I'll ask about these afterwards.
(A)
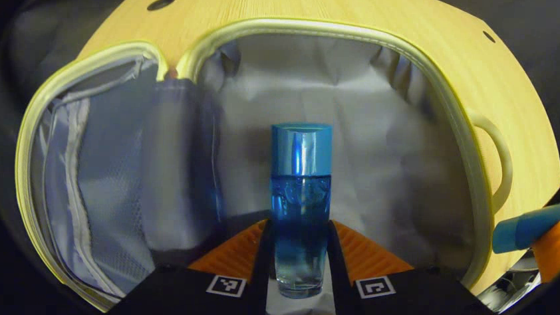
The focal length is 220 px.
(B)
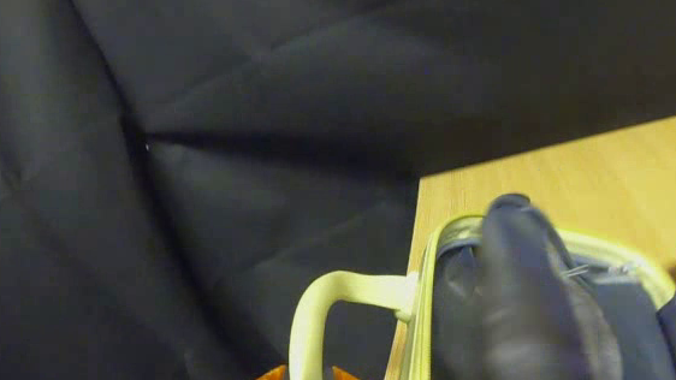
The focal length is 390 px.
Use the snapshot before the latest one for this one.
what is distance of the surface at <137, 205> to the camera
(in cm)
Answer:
~12.7 cm
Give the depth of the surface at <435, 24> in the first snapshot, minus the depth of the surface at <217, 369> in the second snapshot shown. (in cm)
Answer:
-37.4 cm
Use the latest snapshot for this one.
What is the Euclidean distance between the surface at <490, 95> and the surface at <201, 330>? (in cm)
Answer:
~68.1 cm
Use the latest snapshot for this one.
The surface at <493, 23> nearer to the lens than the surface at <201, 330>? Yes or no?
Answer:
yes
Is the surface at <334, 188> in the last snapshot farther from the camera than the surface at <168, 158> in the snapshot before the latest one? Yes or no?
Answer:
yes
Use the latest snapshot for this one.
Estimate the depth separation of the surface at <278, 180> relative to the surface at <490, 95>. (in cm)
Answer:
~15.0 cm
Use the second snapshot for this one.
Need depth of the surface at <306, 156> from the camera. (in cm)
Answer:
~66.2 cm
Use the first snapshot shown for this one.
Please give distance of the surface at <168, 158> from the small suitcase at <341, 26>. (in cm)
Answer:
~18.4 cm
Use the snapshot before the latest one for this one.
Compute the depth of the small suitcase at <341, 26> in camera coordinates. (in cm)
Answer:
~15.2 cm
